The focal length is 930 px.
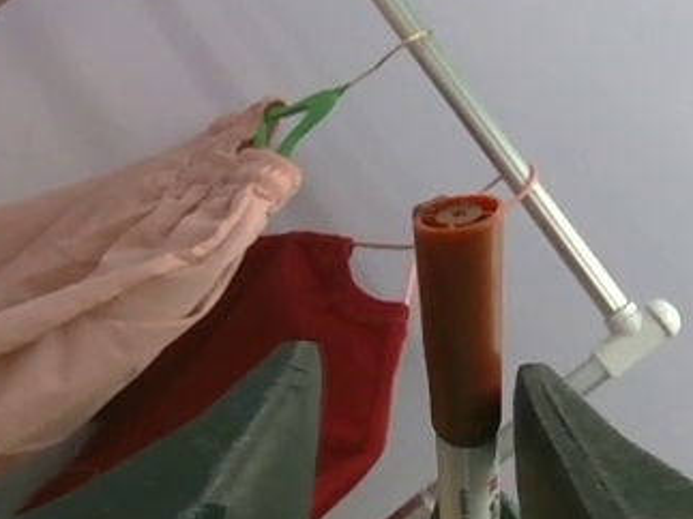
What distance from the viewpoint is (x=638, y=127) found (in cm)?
80.3

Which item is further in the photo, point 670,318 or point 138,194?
point 138,194

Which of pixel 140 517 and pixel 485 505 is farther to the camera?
pixel 485 505

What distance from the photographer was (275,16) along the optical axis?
2.846ft

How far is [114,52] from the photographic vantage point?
0.890 metres

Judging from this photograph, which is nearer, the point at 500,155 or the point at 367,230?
the point at 500,155

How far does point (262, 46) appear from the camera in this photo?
2.847 ft

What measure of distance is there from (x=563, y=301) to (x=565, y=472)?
2.345 feet

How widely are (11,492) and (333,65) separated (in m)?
0.462

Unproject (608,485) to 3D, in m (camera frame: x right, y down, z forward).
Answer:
(0.026, 0.022, 0.090)

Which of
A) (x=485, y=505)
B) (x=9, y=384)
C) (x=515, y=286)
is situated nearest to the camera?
(x=485, y=505)

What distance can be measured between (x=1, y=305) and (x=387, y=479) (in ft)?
1.211

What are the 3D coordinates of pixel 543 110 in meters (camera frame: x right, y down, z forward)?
(0.177, -0.133, 0.817)

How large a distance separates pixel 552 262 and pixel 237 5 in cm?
37.7

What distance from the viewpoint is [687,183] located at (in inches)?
31.28

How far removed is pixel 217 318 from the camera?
727mm

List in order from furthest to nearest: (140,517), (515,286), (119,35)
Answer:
(119,35) > (515,286) > (140,517)

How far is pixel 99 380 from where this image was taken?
486 millimetres

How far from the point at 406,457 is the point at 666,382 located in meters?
0.239

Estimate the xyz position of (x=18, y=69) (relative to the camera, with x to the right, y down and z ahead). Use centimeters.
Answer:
(-31.0, -18.1, 90.5)

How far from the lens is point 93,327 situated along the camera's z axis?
19.23 inches

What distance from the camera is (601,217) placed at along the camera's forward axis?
2.641 feet

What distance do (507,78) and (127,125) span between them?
35.5 centimetres
